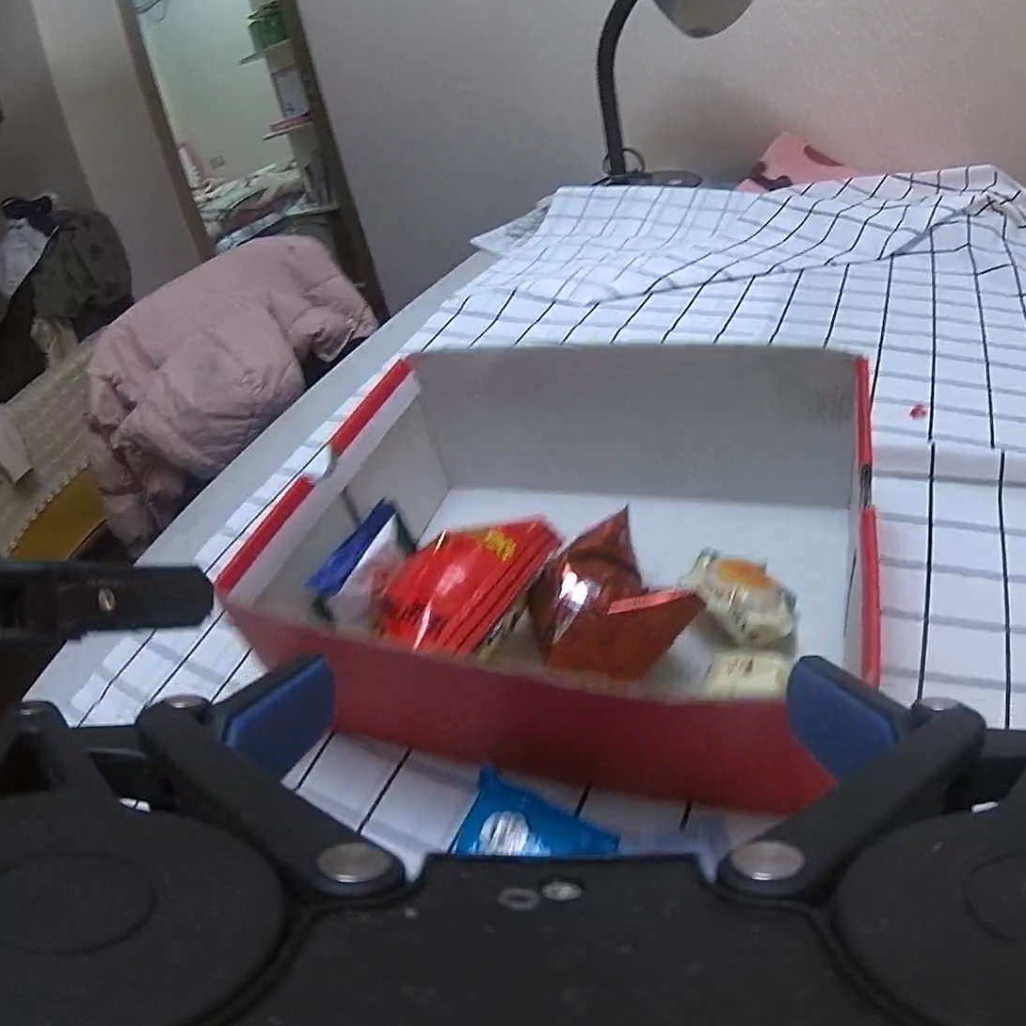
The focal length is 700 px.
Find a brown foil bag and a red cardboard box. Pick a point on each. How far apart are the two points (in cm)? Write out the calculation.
Brown foil bag: at (597, 618), depth ≈ 31.0 cm
Red cardboard box: at (744, 448), depth ≈ 40.0 cm
Gap in the image plane ≈ 12.2 cm
Depth gap = 40.0 − 31.0 = 9.0 cm
Distance = √(gap in the image plane² + depth gap²) = √(12.2² + 9.0²) = 15.2 cm
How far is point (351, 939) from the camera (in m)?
0.046
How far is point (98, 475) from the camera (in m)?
1.071
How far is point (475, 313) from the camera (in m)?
0.714
